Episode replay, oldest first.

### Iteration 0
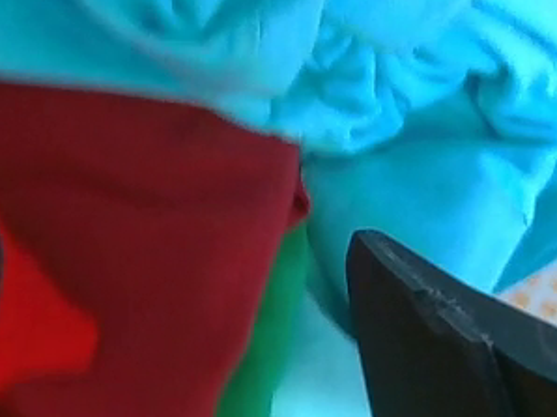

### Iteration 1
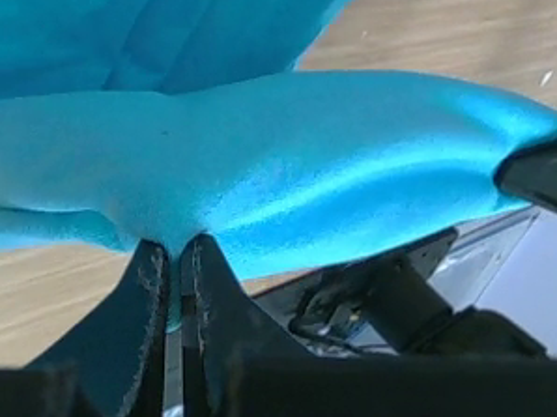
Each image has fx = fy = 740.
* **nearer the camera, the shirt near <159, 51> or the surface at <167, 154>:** surface at <167, 154>
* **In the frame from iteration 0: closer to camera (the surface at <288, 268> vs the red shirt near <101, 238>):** red shirt near <101, 238>
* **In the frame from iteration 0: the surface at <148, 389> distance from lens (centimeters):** 18.2
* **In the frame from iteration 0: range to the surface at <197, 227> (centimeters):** 19.7
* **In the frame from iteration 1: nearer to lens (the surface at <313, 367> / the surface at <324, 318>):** surface at <313, 367>
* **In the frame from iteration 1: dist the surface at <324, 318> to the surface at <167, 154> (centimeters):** 49.2
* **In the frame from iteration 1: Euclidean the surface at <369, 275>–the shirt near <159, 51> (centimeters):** 39.5
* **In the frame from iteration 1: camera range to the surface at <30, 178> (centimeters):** 18.2
